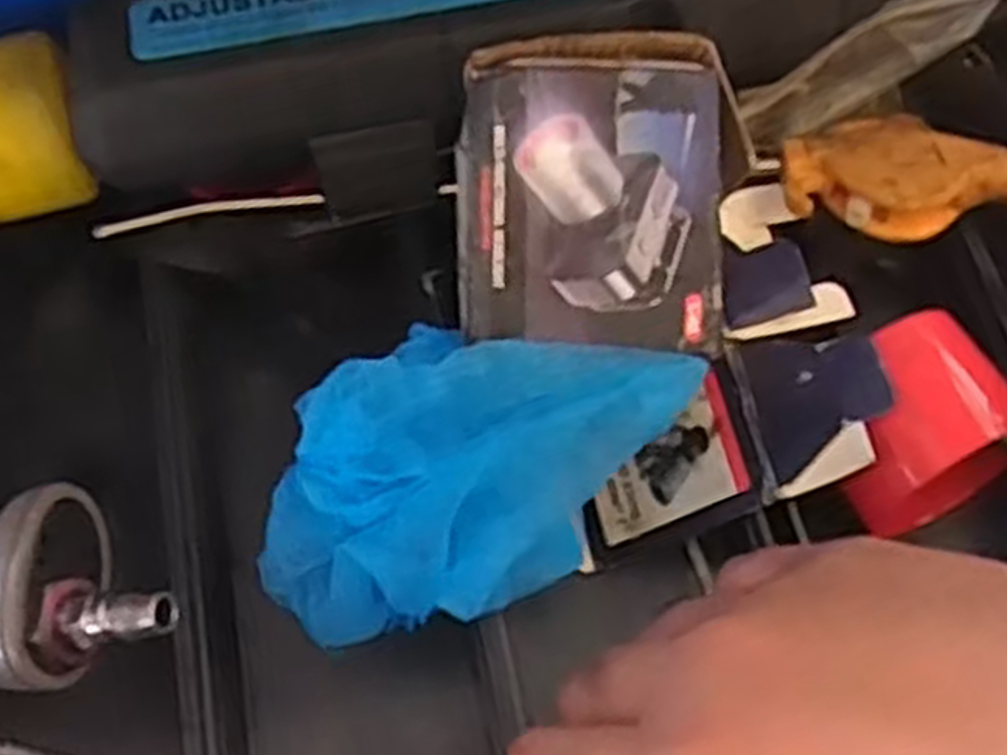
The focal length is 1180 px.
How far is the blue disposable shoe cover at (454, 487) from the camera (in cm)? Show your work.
Edges: (296, 406), (689, 406)
Actual size ≈ 11.4 cm
Size in the image = 689 - 296 = 393 px
Distance = focal length · actual size / size in the image = 1180 · 11.4 / 393 = 34.2 cm
